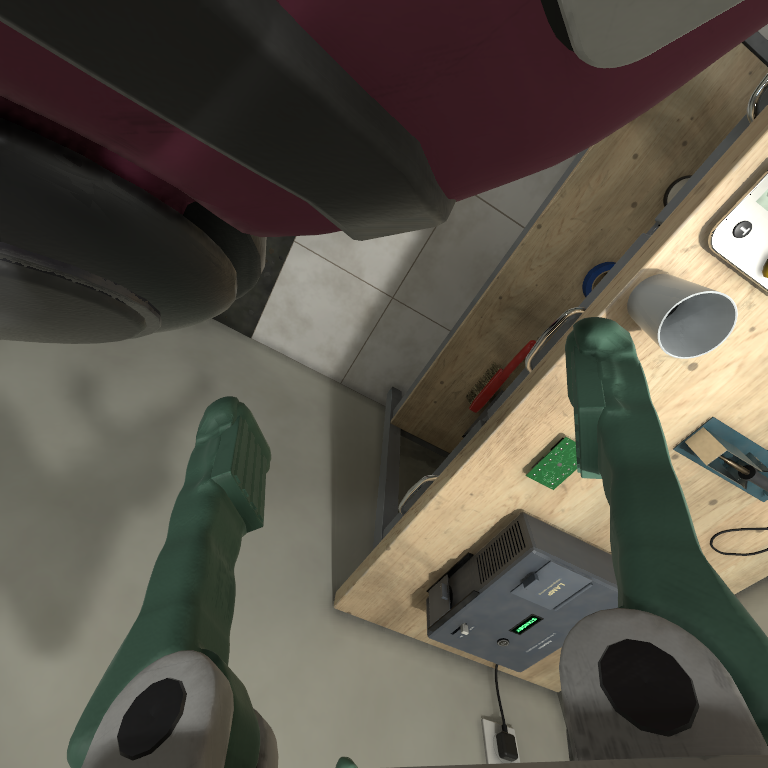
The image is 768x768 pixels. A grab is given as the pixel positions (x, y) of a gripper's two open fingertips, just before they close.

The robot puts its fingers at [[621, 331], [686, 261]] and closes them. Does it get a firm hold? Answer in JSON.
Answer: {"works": false, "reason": "slips"}

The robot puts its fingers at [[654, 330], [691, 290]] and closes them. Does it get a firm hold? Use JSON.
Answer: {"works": false, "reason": "too_narrow"}

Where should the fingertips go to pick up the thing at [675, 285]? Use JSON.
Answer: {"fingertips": [[648, 347], [715, 281]]}

